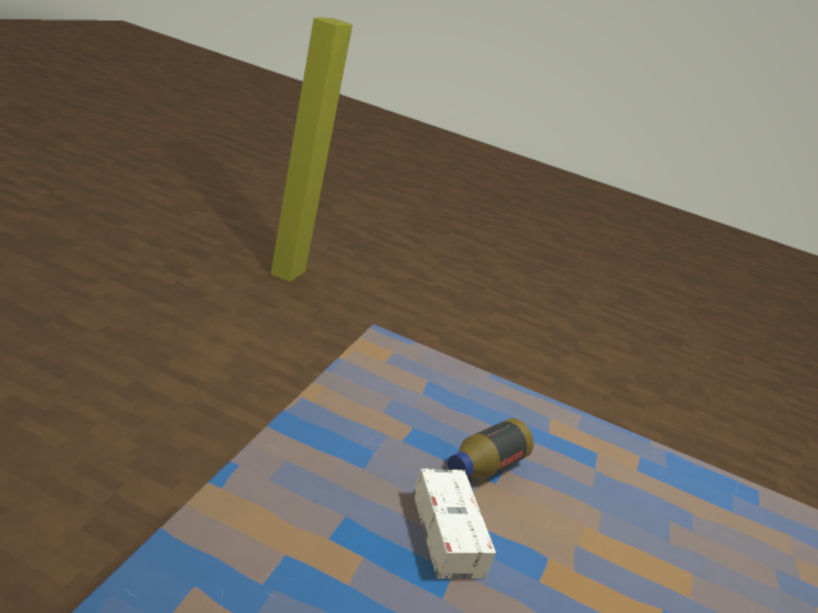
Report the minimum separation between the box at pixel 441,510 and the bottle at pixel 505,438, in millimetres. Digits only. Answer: 7
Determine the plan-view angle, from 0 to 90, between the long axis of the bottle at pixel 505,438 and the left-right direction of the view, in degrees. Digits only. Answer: 43
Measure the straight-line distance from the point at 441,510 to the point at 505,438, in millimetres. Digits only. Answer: 153
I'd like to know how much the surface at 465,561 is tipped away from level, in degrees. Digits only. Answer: 90
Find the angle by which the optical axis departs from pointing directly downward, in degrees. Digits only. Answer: 63
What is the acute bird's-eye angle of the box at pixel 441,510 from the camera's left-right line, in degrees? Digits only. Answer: 78
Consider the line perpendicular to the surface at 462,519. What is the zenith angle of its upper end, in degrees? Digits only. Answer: 0
